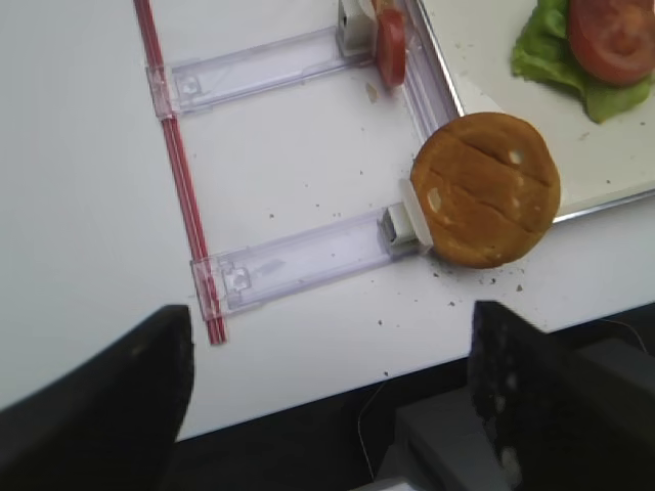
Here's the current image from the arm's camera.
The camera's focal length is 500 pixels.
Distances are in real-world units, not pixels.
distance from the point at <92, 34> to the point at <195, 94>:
0.09 meters
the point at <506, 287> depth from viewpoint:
0.31 meters
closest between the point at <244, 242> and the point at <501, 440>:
the point at <501, 440>
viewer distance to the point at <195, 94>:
0.35 meters
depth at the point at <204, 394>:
0.30 meters
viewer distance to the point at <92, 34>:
0.36 meters
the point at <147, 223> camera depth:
0.33 meters
